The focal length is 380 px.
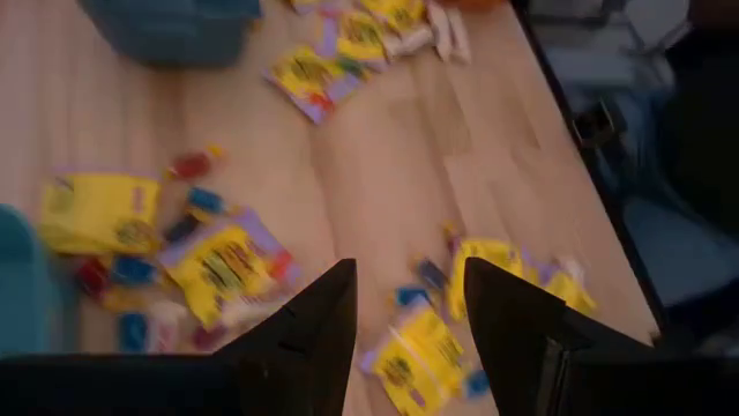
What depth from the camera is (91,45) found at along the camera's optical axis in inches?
13.54

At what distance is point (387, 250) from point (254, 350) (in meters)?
0.294

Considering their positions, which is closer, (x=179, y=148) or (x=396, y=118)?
(x=179, y=148)

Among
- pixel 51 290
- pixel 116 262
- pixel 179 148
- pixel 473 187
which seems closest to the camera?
pixel 51 290

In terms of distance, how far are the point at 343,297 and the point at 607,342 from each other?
0.161ft

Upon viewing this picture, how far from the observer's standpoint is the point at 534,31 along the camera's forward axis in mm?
531

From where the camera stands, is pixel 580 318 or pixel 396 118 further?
pixel 396 118

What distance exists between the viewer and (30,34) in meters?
0.333

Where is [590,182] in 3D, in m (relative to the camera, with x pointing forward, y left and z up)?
(0.454, -0.267, 0.036)

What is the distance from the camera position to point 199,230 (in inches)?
12.13

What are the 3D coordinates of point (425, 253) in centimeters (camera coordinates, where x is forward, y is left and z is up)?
(35.9, -5.1, -4.1)

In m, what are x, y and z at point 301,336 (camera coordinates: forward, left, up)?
(0.063, 0.012, -0.021)

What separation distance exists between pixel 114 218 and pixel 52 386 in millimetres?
305

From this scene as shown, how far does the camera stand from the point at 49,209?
0.276 m

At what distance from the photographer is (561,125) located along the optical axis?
1.566ft

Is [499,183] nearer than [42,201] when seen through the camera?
No

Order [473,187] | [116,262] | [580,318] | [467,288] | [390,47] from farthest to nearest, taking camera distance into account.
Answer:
[390,47], [473,187], [116,262], [467,288], [580,318]

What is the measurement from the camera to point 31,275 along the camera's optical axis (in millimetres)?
264

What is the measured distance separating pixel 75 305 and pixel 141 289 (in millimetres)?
40

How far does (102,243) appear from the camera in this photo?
0.914ft

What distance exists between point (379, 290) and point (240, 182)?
6.22 inches

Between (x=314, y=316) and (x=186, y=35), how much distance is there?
0.331 meters

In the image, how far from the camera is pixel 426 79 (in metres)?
0.442
